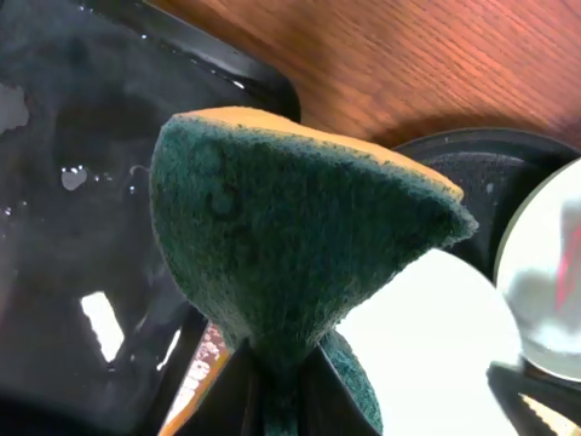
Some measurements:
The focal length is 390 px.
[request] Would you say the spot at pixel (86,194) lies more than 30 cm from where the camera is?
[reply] no
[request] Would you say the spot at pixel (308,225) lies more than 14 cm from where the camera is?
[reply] no
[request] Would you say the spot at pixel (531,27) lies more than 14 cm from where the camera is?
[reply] yes
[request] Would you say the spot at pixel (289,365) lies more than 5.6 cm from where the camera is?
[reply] yes
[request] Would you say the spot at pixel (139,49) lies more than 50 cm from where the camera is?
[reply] no
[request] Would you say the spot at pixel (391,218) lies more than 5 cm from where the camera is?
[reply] yes
